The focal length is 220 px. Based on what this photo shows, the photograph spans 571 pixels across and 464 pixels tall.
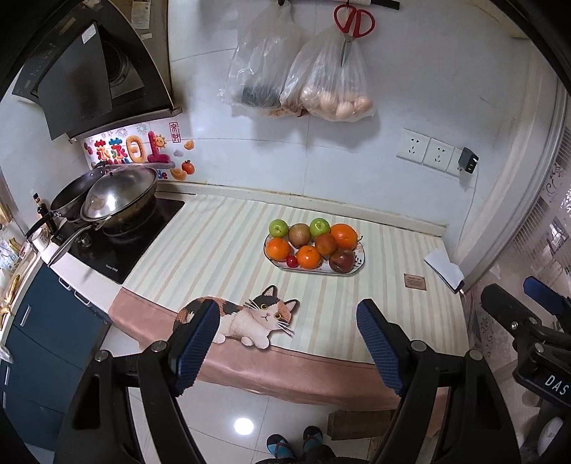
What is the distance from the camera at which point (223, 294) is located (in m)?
0.514

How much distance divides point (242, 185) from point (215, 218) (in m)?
0.161

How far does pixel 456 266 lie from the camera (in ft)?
1.855

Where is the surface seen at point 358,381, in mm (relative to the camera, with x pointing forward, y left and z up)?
(369, -147, -288)

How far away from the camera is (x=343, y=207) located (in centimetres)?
71.6

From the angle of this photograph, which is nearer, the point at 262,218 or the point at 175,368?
the point at 175,368

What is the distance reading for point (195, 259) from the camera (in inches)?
23.06

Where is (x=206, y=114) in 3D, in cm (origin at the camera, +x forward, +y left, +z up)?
(57.9, 25.7, 40.9)

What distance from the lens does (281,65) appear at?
364 millimetres

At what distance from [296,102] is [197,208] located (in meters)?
0.511

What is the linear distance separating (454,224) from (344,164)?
1.591 ft

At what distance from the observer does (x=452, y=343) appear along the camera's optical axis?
40.7 centimetres

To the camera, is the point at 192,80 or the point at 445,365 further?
the point at 192,80

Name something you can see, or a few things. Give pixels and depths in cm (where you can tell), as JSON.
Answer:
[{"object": "black stove", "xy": [142, 243], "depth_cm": 61.2}, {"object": "counter", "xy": [221, 250], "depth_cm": 61.4}, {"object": "range hood", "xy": [89, 71]}]

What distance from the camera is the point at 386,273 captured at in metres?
0.570

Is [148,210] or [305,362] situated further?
[148,210]

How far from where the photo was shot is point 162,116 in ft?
1.674

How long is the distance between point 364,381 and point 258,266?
0.389 metres
